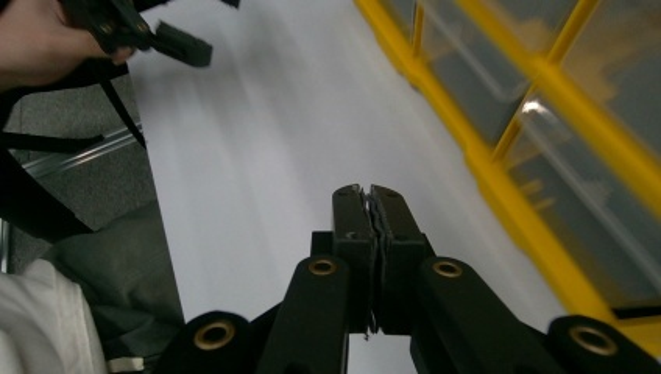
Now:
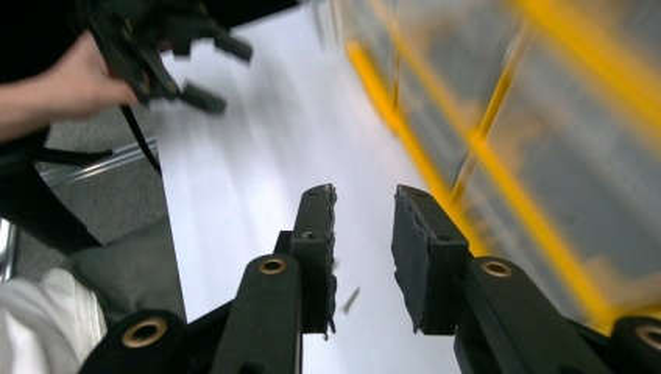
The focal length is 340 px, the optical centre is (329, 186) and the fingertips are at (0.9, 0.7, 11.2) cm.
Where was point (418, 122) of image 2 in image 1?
[454, 61]
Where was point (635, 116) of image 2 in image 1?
out of view
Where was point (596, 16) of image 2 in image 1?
out of view
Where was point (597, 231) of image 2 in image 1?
out of view
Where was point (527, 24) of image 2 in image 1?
out of view
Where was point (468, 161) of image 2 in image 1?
[528, 98]
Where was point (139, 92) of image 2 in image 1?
[100, 35]
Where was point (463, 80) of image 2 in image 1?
out of view
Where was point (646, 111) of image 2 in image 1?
out of view
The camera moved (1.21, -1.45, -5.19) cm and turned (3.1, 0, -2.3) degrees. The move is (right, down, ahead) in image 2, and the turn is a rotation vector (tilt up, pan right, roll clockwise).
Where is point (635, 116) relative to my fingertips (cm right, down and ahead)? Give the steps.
Match in image 1: out of view, so can't triangulate
Depth ~ 11.4 cm
Right of the camera = (x - centre x) * depth / focal length = (635 - 329) * 11.4 / 340 = 10.3 cm
Down from the camera = (y - centre y) * depth / focal length = (116 - 186) * 11.4 / 340 = -2.3 cm
From the fingertips = (right, down, depth) - fingertips = (10.3, -2.3, 11.4) - (0.9, 0.7, 11.2) = (9.4, -3.0, 0.2) cm
Is that point where the fingertips would close? no
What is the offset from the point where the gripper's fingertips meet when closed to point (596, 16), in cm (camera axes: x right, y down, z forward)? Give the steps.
Match in image 1: out of view, so can't triangulate
Depth ~ 11.8 cm
Right of the camera = (x - centre x) * depth / focal length = (596 - 329) * 11.8 / 340 = 9.3 cm
Down from the camera = (y - centre y) * depth / focal length = (16 - 186) * 11.8 / 340 = -5.9 cm
From the fingertips = (right, down, depth) - fingertips = (9.3, -5.9, 11.8) - (0.9, 0.7, 11.2) = (8.4, -6.6, 0.6) cm
Is that point where the fingertips would close? no
